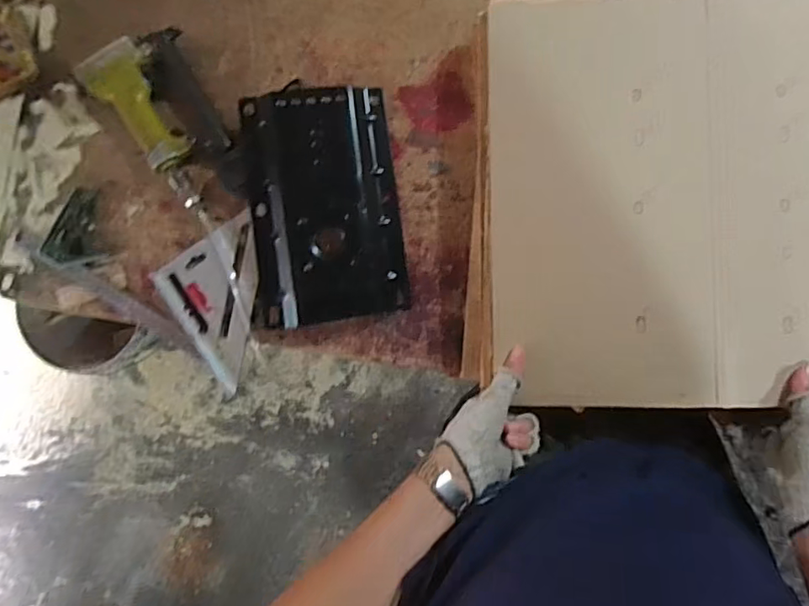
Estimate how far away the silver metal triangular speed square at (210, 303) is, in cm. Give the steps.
Edges: (233, 217), (233, 395)
Physical size ≈ 21.8 cm
Apparent size = 395 − 217 = 178 px
Focal length ≈ 530 px
Depth = focal length × physical size ÷ apparent size = 530 × 21.8 ÷ 178 = 64.9 cm
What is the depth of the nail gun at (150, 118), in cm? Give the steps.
Edges: (114, 40), (203, 209)
Physical size ≈ 23.2 cm
Apparent size = √((203 − 114)² + (209 − 40)²) = 191 px
Depth = focal length × physical size ÷ apparent size = 530 × 23.2 ÷ 191 = 64.4 cm
